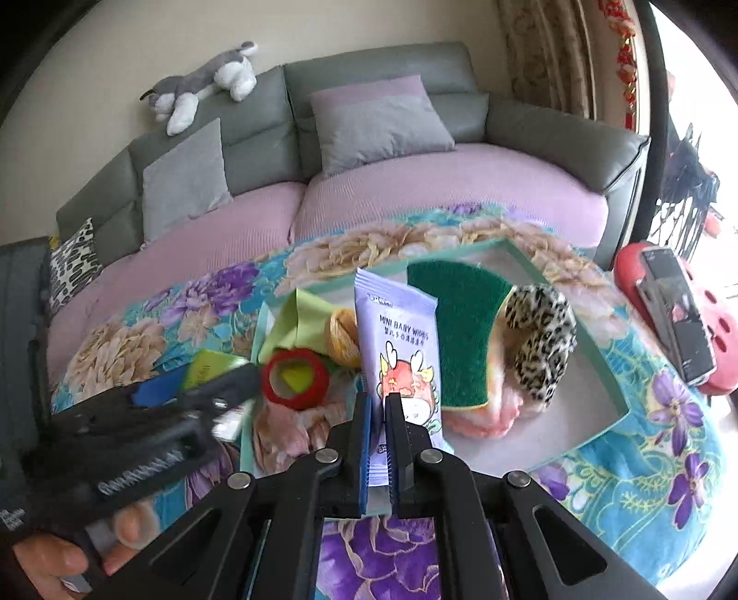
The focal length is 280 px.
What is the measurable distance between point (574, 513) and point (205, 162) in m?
1.161

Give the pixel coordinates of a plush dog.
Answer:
(202, 82)

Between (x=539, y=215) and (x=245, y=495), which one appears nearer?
(x=245, y=495)

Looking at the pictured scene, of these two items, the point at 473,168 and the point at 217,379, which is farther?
the point at 473,168

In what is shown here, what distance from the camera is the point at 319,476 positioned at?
71 mm

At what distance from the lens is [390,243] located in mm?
391

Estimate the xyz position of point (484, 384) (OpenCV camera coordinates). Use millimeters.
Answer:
(66, 35, 159)

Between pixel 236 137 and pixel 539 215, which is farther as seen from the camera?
pixel 236 137

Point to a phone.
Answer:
(677, 314)

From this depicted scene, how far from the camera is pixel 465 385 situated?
15.9 cm

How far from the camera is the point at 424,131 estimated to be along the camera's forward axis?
0.680 meters

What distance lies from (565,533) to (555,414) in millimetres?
163

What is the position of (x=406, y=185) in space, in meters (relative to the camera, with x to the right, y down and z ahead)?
(0.070, -0.302, 0.554)

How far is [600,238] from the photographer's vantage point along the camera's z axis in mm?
571

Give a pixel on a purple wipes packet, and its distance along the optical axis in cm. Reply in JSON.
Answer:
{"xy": [401, 350], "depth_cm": 13.9}

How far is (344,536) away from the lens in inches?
6.21

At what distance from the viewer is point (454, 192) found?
49.9 cm

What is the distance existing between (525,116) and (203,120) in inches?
46.63

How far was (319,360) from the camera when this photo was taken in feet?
0.735

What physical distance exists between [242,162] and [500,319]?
1.014 meters

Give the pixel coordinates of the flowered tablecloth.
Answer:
[646,484]

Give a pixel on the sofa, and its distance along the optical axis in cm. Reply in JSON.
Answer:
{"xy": [415, 184], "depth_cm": 54.9}
